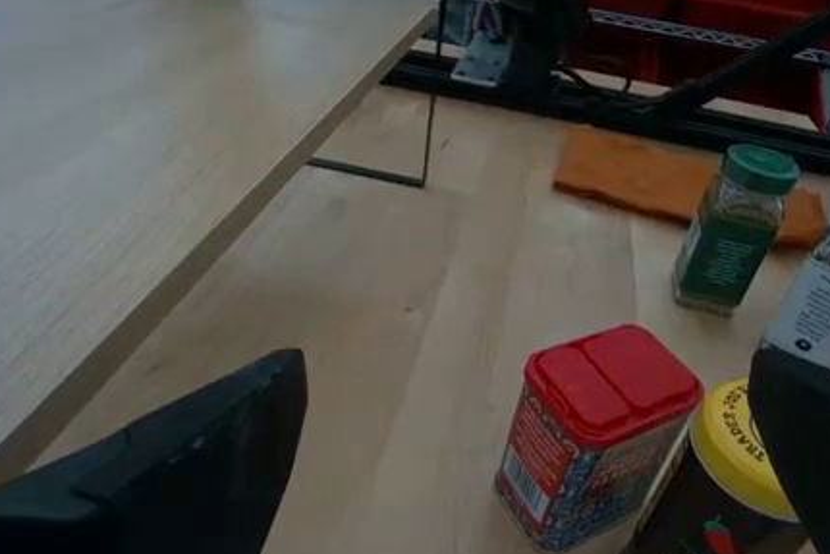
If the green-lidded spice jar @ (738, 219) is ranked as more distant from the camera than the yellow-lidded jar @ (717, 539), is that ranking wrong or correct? correct
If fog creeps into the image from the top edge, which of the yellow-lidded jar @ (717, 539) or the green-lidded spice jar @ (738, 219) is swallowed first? the green-lidded spice jar
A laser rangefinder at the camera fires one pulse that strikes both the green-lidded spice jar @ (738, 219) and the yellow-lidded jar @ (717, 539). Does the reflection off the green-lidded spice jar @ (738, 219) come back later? yes
